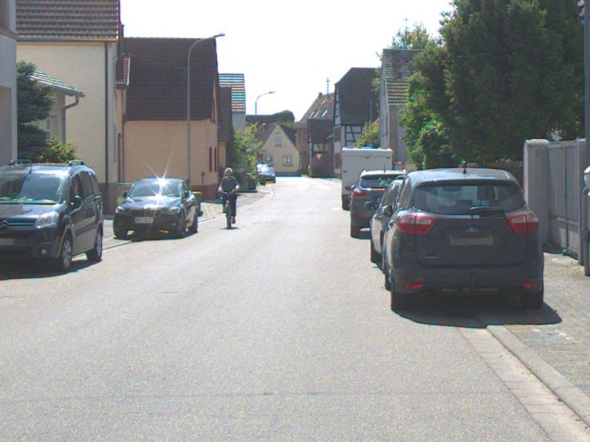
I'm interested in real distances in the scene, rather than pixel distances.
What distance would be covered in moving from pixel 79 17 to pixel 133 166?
19.7 m

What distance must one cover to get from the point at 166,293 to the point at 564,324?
5623 mm

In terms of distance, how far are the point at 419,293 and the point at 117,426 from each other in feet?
23.1

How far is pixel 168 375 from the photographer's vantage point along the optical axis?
9024 mm

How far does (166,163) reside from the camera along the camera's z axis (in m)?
66.9

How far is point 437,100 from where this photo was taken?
27.7m

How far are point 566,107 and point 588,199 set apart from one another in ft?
29.2

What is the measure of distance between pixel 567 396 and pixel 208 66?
61.7m

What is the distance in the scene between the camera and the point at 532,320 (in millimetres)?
12803

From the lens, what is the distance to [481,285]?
44.2ft

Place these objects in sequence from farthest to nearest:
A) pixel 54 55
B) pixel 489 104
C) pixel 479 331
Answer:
pixel 54 55 → pixel 489 104 → pixel 479 331

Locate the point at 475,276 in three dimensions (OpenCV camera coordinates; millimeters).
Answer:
(2016, 601, 13181)

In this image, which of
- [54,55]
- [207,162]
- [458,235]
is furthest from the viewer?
[207,162]

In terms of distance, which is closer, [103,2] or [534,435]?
[534,435]

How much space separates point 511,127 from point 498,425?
18.9 metres

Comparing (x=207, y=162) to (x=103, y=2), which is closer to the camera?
(x=103, y=2)

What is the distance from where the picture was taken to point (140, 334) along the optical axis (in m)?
11.5

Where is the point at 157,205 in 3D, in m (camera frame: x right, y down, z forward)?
(-3.57, -0.39, 31.04)

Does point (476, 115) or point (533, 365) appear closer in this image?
point (533, 365)

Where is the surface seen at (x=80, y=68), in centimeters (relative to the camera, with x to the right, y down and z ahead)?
(-847, -578, 4711)

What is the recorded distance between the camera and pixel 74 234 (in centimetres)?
2061

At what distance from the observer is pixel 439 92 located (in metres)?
28.1

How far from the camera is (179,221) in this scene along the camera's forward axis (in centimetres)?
3139
